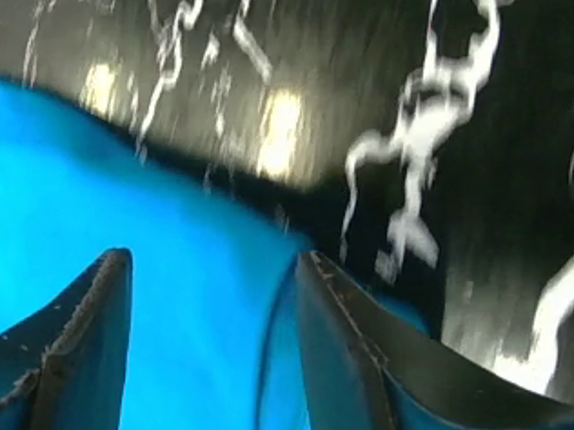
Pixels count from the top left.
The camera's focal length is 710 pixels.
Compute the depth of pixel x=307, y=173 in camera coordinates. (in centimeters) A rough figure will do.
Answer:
It's roughly 19 centimeters from the lens.
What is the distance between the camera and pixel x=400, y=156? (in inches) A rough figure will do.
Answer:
Around 7 inches.
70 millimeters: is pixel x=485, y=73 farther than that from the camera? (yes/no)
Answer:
Yes
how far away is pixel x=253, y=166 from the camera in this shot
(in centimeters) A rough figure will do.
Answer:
Estimated at 19 centimeters.
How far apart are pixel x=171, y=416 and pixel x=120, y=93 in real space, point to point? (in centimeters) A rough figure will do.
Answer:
Roughly 9 centimeters.
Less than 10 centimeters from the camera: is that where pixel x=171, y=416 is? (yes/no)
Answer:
No
